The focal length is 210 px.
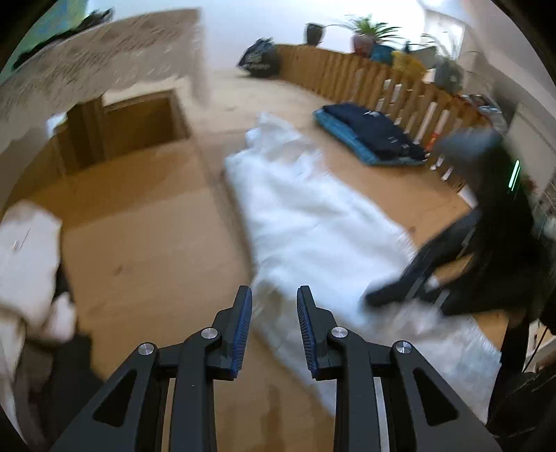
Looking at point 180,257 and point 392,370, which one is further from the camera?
point 180,257

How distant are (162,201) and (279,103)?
0.610m

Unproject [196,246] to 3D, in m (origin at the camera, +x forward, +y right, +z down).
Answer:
(0.251, -0.098, 0.014)

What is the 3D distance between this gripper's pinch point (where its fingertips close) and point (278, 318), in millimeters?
73

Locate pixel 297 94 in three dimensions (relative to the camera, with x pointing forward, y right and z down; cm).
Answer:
(83.0, 9.9, -64.8)

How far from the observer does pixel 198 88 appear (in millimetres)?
301

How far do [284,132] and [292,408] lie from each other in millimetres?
384

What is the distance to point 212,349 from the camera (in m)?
0.072

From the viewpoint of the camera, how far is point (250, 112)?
56.7 centimetres

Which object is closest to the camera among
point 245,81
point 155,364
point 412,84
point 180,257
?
point 155,364

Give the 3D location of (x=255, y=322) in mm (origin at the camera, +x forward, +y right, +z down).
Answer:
(200, -20, 86)

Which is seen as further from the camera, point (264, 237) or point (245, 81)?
point (245, 81)

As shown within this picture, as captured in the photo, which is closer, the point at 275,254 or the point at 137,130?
the point at 275,254

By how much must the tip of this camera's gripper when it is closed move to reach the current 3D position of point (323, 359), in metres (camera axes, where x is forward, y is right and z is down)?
(-0.061, 0.018, 0.012)

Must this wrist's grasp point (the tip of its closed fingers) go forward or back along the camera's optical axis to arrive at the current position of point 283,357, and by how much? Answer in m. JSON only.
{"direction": "forward", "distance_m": 0.054}

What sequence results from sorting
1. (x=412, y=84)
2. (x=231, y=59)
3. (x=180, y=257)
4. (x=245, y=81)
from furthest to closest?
(x=231, y=59)
(x=245, y=81)
(x=412, y=84)
(x=180, y=257)

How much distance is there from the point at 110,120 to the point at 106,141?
0.335ft

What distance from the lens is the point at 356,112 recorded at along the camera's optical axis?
53.7 cm

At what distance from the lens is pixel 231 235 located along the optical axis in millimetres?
270

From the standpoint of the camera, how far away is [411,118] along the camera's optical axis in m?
0.567

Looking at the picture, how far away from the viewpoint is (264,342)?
7.62 inches

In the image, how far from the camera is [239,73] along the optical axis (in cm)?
108.3

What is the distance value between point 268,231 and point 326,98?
3.196 ft

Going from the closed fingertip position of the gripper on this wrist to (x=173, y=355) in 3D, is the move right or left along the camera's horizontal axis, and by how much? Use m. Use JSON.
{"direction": "left", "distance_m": 0.041}

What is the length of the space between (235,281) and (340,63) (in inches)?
41.51

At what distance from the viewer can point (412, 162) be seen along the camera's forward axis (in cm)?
51.7

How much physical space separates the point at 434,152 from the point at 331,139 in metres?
0.392
